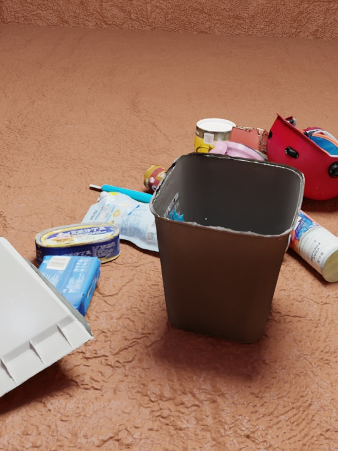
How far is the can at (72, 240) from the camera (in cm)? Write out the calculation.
Endpoints: (34, 242), (119, 242)
Real size ≈ 14.8 cm
Apparent size = 119 - 34 = 85 px
Focal length ≈ 570 px
Distance = focal length * real size / apparent size = 570 * 14.8 / 85 = 99.2 cm
